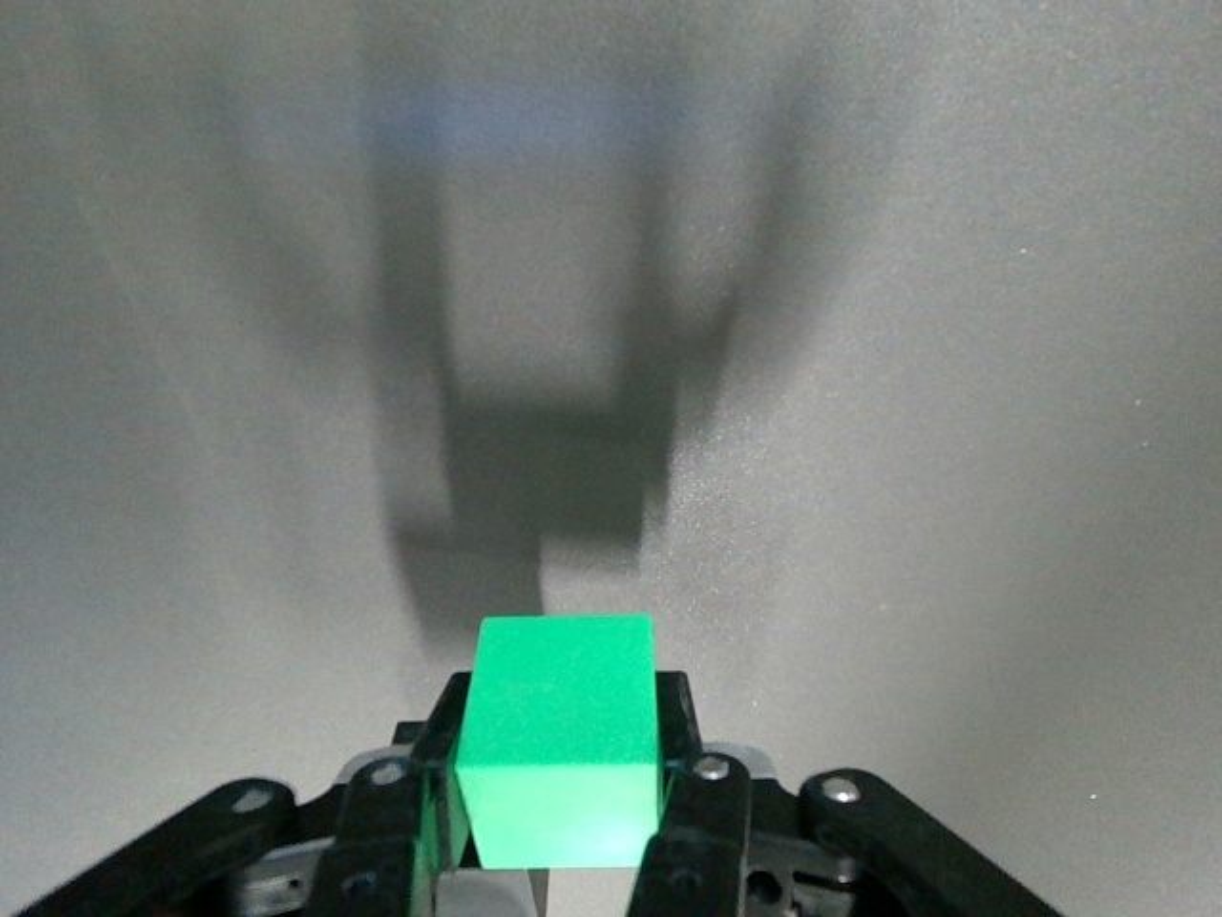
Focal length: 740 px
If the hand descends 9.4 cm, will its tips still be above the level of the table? no
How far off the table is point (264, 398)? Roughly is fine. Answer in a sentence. Its height is 0 cm.
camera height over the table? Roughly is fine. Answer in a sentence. It's 14 cm up.
